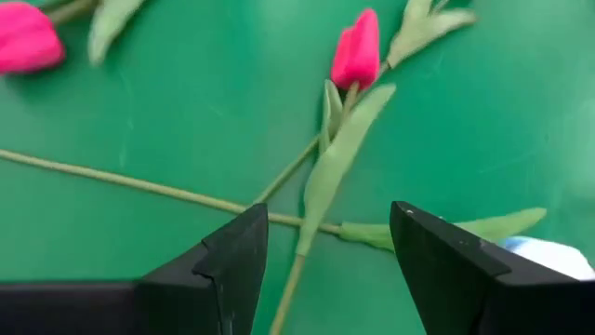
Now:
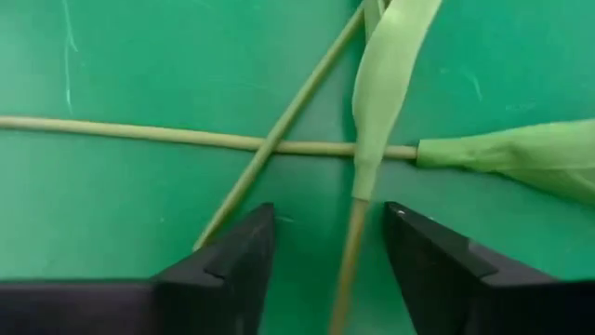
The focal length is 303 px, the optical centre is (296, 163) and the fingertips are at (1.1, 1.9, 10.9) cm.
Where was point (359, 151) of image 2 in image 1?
[304, 225]
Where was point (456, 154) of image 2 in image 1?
[363, 234]
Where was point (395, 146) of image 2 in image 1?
[327, 224]
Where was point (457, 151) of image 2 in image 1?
[364, 232]
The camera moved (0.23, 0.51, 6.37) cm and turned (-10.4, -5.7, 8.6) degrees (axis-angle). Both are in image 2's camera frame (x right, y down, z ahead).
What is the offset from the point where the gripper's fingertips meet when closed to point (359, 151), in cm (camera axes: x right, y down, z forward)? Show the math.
Same point in image 1: (304, 225)
Lens distortion: small
With the camera's turn undone = (304, 225) rotated by (10.4, 5.7, -8.6) degrees = (339, 165)
Disparity in x = 339 - 359 = -20 px
Pixels from centre = 339 - 296 = 43 px
Depth = (focal length * move right - pixels from centre * move ahead) / disparity = (303 * 0.23 - 43 * 6.37) / (-20) = (69.69 - 273.91) / (-20) = -204.22 / (-20) = 10.2 cm
Right of the camera = (x - centre x) * depth / focal length = (359 - 296) * 10.2 / 303 = 2.1 cm
Down from the camera = (y - centre y) * depth / focal length = (151 - 163) * 10.2 / 303 = -0.4 cm
Offset = (right, down, depth) - fingertips = (2.1, -0.4, 10.2) - (1.1, 1.9, 10.9) = (1.0, -2.3, -0.7) cm
Between the fingers? no
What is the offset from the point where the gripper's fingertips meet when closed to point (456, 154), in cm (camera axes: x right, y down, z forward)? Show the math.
Same point in image 1: (363, 234)
Lens distortion: small
With the camera's turn undone = (363, 234) rotated by (10.4, 5.7, -8.6) degrees = (399, 166)
Disparity in x = 399 - 456 = -57 px
Pixels from centre = 399 - 296 = 103 px
Depth = (focal length * move right - pixels from centre * move ahead) / disparity = (303 * 0.23 - 103 * 6.37) / (-57) = (69.69 - 656.11) / (-57) = -586.42 / (-57) = 10.3 cm
Right of the camera = (x - centre x) * depth / focal length = (456 - 296) * 10.3 / 303 = 5.4 cm
Down from the camera = (y - centre y) * depth / focal length = (154 - 163) * 10.3 / 303 = -0.3 cm
Offset = (right, down, depth) - fingertips = (5.4, -0.3, 10.3) - (1.1, 1.9, 10.9) = (4.3, -2.2, -0.6) cm
Between the fingers? no
